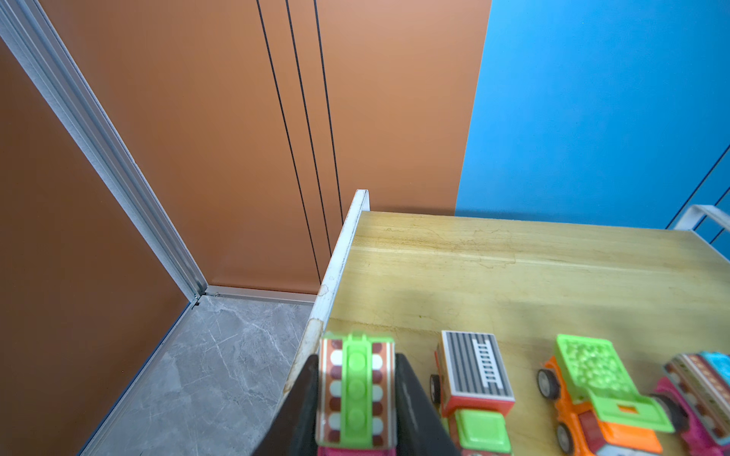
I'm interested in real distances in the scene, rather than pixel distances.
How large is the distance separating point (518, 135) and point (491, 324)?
29.4 cm

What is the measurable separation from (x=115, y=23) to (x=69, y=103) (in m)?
0.15

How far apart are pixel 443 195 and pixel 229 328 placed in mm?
516

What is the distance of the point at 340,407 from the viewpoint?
0.07 metres

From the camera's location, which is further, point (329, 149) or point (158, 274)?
point (158, 274)

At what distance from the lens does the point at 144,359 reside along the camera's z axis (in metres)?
0.54

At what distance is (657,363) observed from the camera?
0.14 meters

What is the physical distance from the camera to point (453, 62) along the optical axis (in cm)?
32.2

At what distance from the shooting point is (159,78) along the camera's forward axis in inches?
15.38

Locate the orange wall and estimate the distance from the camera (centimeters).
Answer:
(236, 137), 42.8 centimeters

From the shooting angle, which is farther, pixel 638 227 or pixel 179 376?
pixel 179 376

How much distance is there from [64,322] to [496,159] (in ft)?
2.39

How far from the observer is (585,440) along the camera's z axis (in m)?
0.11

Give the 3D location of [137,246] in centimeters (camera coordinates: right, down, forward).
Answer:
(-45.1, 5.0, 52.9)

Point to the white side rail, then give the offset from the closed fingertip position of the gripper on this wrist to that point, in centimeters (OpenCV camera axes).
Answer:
(339,268), offset (-1.1, -1.8, 8.8)

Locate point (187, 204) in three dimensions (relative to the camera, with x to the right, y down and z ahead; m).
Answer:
(-0.350, -0.030, 0.533)

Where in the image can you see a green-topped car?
(356,394)

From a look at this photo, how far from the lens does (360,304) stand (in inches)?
7.41

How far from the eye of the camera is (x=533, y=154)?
37.1 cm

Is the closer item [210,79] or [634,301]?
[634,301]

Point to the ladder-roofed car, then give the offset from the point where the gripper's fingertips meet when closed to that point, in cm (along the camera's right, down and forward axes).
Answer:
(472, 379), offset (5.2, 1.5, 1.9)
